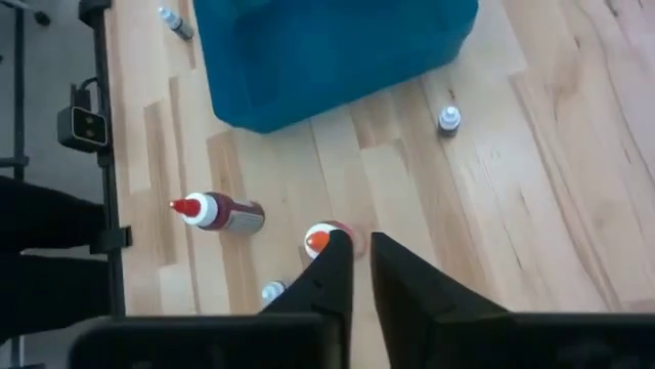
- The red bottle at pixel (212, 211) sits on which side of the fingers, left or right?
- left
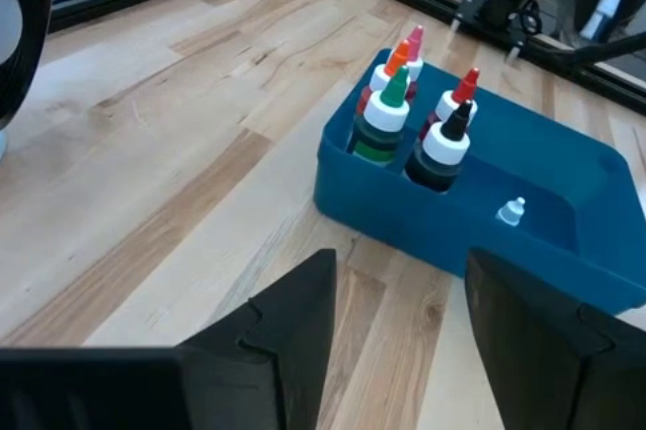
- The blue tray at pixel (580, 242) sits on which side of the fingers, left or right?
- right
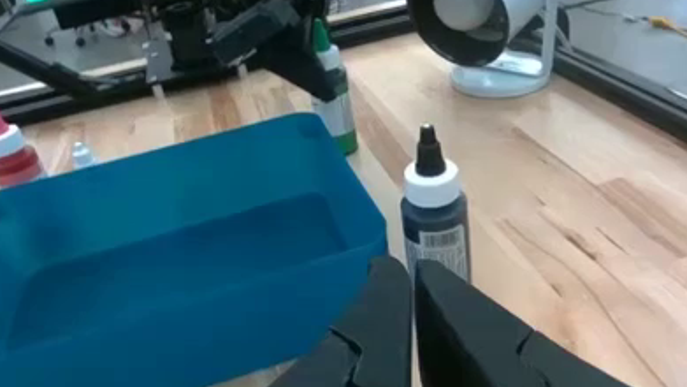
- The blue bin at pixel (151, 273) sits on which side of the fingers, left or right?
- left
